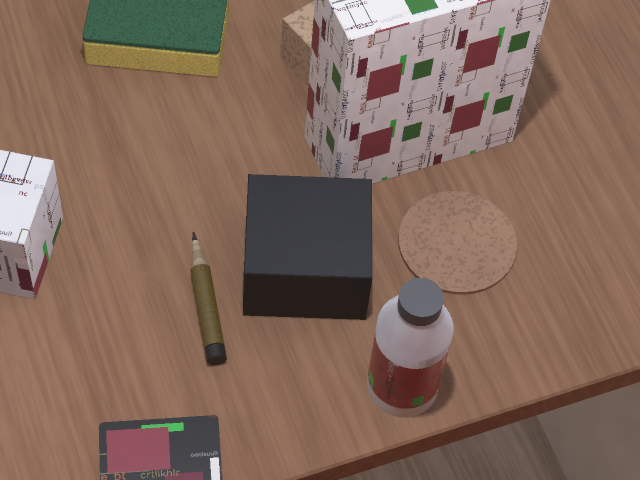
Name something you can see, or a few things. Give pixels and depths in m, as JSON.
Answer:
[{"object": "bottle", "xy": [410, 349], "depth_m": 1.050}, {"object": "box", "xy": [308, 247], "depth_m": 1.129}]

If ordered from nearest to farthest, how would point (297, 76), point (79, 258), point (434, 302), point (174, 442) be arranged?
1. point (434, 302)
2. point (174, 442)
3. point (79, 258)
4. point (297, 76)

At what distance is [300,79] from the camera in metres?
1.290

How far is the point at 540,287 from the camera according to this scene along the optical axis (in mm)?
1196

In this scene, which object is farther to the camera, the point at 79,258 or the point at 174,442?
the point at 79,258

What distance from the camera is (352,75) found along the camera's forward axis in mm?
1101

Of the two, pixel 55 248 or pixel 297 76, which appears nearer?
pixel 55 248

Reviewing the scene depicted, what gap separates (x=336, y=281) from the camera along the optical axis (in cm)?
112.3

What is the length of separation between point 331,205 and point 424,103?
10.6cm

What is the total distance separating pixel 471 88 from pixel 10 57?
0.389m

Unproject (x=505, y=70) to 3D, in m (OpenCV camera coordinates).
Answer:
(0.140, -0.128, 1.173)

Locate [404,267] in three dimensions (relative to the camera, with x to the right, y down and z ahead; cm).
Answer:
(6.5, 2.1, 119.9)

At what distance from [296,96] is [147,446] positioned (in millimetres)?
333

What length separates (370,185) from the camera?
3.808ft

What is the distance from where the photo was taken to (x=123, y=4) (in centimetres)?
127.5

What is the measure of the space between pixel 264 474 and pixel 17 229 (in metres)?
0.248

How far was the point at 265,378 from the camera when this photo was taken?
3.749 feet

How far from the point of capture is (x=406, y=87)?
3.742 feet
